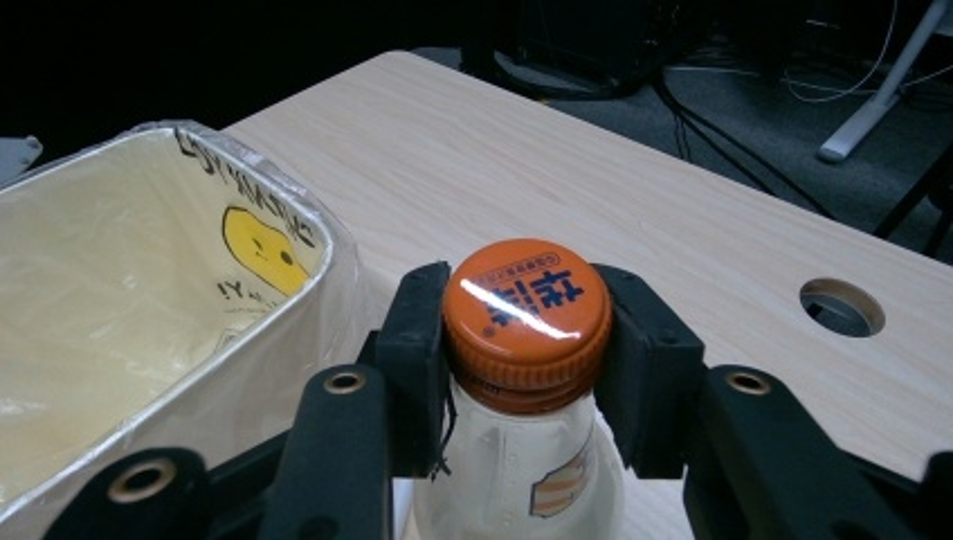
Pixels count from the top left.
- Quick check: width of the orange cap seen at (527, 307), in millimetres?
- 27 mm.
